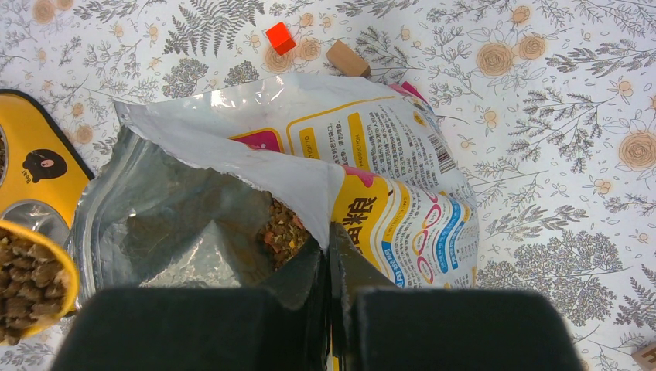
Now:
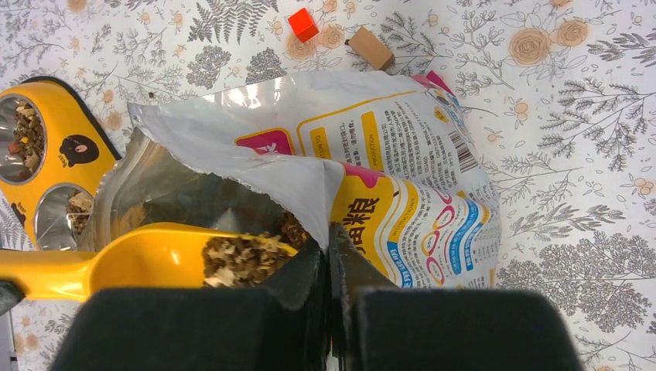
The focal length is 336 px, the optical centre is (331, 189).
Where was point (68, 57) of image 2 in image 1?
[33, 69]
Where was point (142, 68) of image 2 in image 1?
[115, 80]
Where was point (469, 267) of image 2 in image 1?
[454, 266]
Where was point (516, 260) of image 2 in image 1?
[492, 260]
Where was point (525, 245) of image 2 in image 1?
[500, 246]
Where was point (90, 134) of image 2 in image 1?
[57, 148]
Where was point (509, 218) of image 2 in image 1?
[484, 220]
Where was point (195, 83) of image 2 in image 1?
[171, 95]
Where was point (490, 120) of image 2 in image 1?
[462, 127]
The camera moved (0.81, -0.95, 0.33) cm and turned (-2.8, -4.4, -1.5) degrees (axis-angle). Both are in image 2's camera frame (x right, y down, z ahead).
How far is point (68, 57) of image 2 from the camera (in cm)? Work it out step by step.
Match in image 1: (33, 69)
Lens distortion: small
With the camera's turn undone = (33, 69) rotated by (2.8, 4.4, 1.5) degrees = (75, 51)
Disparity in x = 75 - 68 = 7 px, too small to triangulate
Estimated depth ≈ 53.0 cm
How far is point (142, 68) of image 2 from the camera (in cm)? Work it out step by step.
Match in image 1: (115, 80)
Lens distortion: small
With the camera's turn undone = (115, 80) rotated by (2.8, 4.4, 1.5) degrees = (150, 62)
Disparity in x = 150 - 142 = 8 px, too small to triangulate
Estimated depth ≈ 49.3 cm
